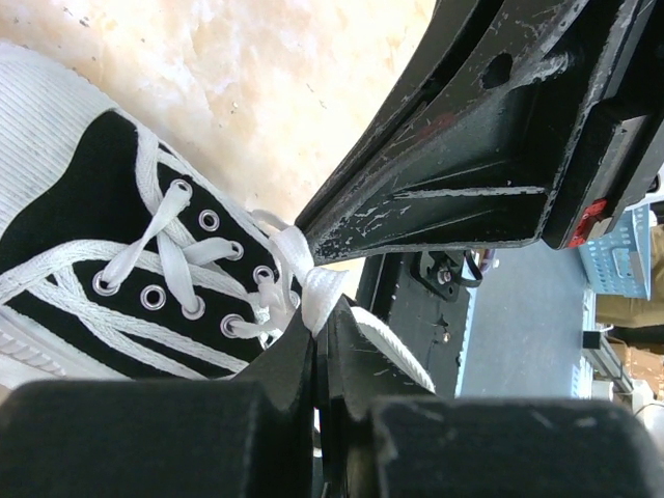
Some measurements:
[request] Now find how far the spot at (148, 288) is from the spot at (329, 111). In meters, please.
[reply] 0.206 m
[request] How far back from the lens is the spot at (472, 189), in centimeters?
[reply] 14.0 cm
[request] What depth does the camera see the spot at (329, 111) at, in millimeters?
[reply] 316 mm
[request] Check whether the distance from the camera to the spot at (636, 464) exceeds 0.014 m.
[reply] yes
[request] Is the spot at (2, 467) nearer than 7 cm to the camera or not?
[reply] yes
